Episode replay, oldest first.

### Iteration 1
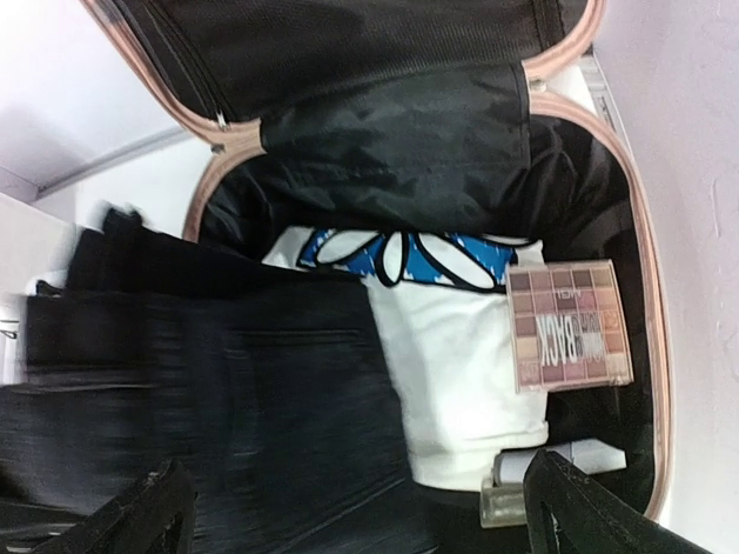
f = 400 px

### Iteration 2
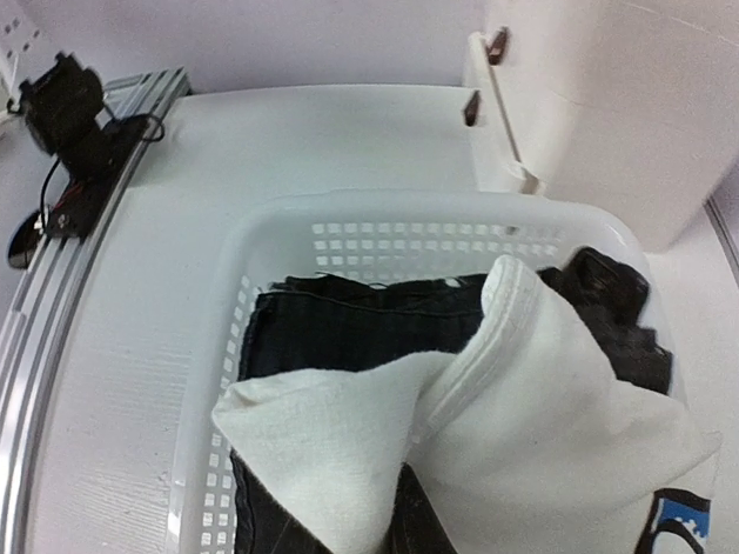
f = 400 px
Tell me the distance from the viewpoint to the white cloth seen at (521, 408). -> 0.094 metres
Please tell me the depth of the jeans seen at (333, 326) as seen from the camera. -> 0.211 metres
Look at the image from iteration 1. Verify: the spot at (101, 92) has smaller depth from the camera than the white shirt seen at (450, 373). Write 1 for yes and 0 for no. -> 0
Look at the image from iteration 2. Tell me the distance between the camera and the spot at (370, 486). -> 0.062 metres
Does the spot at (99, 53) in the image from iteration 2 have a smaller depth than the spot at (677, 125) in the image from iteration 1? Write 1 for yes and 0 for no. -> 0
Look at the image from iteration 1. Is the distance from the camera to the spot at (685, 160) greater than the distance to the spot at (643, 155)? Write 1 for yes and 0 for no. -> 0
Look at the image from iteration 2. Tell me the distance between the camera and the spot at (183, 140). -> 0.447 metres
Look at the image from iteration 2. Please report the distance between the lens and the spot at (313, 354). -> 0.200 metres
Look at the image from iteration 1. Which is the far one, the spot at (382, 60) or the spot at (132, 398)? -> the spot at (382, 60)
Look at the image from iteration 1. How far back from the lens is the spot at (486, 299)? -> 0.342 metres
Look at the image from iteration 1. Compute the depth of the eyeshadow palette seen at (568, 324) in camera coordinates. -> 0.299 metres
